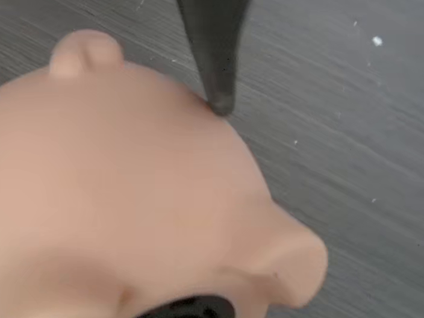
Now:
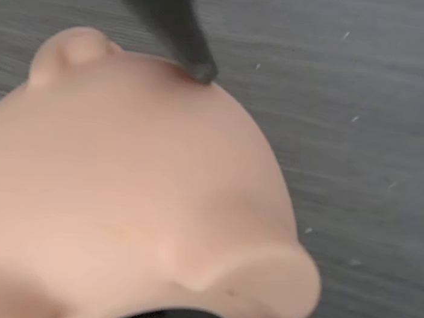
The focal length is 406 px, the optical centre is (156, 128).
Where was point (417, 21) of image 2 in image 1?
[349, 146]
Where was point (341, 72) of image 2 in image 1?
[288, 174]
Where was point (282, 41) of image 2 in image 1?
[243, 132]
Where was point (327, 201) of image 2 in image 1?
hidden
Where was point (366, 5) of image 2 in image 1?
[313, 120]
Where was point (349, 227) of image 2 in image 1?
out of view
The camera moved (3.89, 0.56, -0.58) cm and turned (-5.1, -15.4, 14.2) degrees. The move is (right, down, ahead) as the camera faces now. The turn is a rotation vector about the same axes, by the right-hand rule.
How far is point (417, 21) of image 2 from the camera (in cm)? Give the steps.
In image 1: (349, 146)
Lens distortion: small, but non-square pixels can throw off triangulation
Estimated depth ≈ 21.5 cm
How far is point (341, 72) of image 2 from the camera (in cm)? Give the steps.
In image 1: (288, 174)
Lens distortion: small
Corrected for the turn = (288, 174) rotated by (5.1, 15.4, -14.2) degrees = (426, 89)
Disparity in x = 426 − 341 = 85 px
Pixels from centre = 426 − 156 = 270 px
Depth = (focal length × move right − pixels from centre × move ahead) / disparity = (406 × 3.89 − 270 × (-0.58)) / 85 = (1579.34 − (-156.6)) / 85 = 1735.94 / 85 = 20.4 cm
